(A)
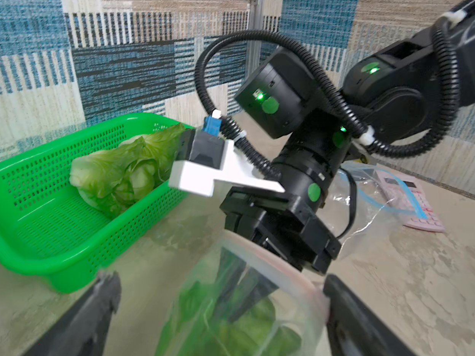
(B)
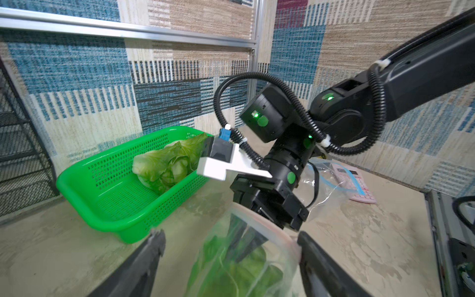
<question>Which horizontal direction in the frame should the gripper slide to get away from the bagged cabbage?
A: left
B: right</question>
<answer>B</answer>
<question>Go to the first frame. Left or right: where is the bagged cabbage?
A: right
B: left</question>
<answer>B</answer>
